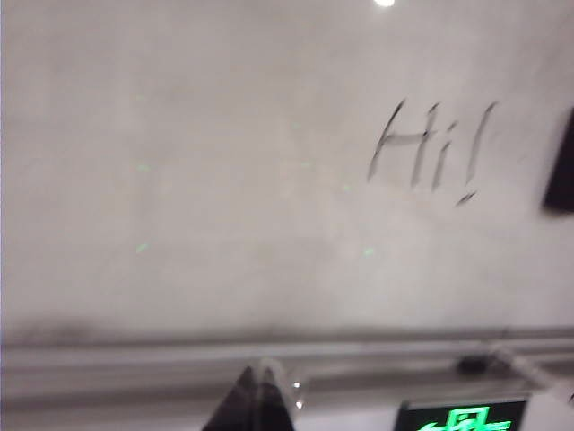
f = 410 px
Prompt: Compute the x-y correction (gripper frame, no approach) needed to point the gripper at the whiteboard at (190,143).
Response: It's 89mm to the left and 43mm down in the gripper's frame.

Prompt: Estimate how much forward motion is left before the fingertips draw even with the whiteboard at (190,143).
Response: 295mm.

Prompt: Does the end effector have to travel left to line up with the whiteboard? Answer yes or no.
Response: Yes.

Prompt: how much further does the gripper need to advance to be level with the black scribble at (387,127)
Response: Close to 347mm.

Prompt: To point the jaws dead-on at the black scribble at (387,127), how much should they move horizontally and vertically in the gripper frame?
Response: You'd move 102mm to the right and 44mm down.

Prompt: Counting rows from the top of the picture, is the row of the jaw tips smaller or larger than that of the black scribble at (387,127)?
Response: The row number is larger for the jaw tips.

